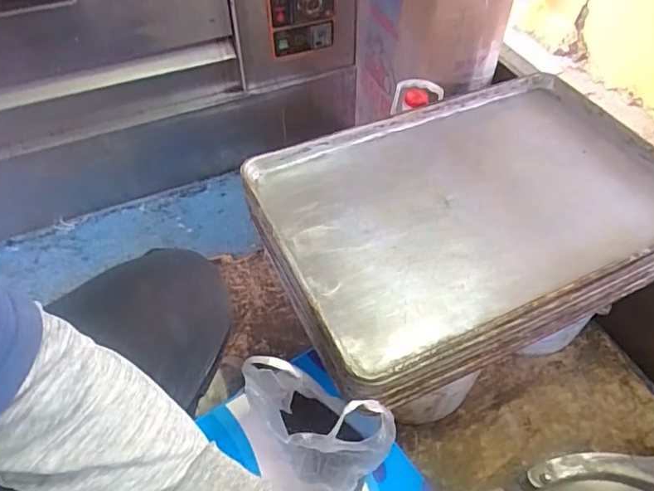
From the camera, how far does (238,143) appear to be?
3.897 feet

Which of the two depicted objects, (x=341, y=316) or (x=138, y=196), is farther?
(x=138, y=196)

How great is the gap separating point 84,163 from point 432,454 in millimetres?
881

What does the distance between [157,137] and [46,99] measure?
20.9 cm

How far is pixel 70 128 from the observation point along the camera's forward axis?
1064 millimetres

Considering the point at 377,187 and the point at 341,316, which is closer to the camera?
the point at 341,316

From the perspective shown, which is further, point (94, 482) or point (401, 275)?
point (401, 275)

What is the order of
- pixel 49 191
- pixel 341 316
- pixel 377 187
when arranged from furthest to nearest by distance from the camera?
pixel 49 191
pixel 377 187
pixel 341 316

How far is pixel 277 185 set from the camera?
31.43 inches

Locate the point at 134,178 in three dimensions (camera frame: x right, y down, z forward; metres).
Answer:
(-0.413, -0.144, 1.146)

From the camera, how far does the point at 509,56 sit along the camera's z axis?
1.160m

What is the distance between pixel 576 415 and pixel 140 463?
78.3 cm

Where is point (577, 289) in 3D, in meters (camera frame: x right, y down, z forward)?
(0.307, 0.053, 0.618)

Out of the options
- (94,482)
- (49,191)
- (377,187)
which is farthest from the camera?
(49,191)

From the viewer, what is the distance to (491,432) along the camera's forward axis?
2.816ft

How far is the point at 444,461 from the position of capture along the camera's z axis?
825mm

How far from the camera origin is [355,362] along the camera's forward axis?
58.4 cm

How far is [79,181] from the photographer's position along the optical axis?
1.110 metres

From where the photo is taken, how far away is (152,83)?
113.7 centimetres

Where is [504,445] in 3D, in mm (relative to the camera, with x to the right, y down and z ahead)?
(297, 335, 852)

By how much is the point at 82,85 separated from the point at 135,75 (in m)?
0.127

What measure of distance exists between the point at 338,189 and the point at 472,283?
0.815 feet

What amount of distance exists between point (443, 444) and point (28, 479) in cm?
65.2
